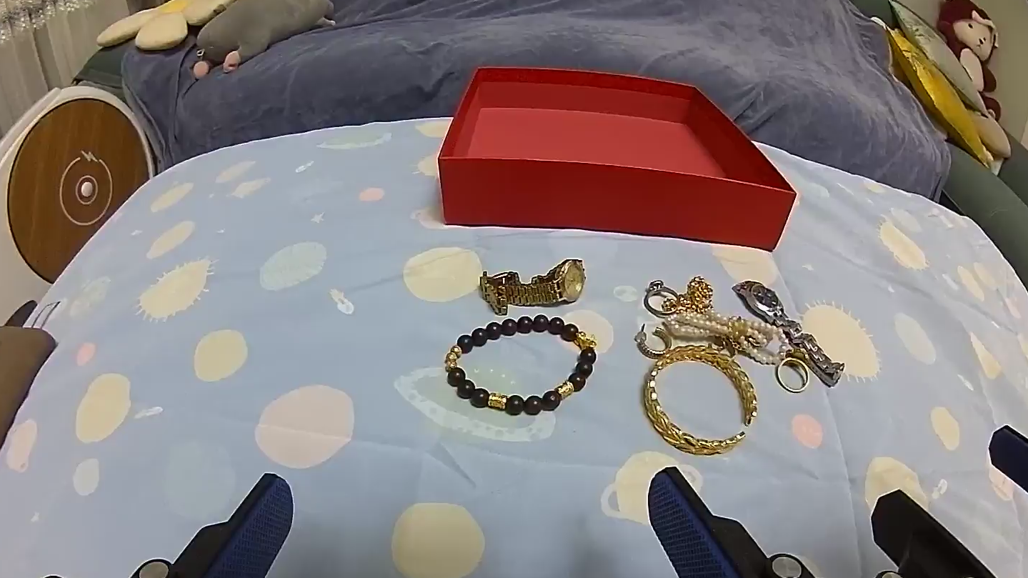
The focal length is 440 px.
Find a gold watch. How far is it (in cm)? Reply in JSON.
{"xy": [564, 282], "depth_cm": 22.6}
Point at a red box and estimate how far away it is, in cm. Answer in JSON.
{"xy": [540, 146], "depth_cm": 36.4}
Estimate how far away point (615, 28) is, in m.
0.781
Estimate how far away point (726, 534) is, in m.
0.076
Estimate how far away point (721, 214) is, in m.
0.249
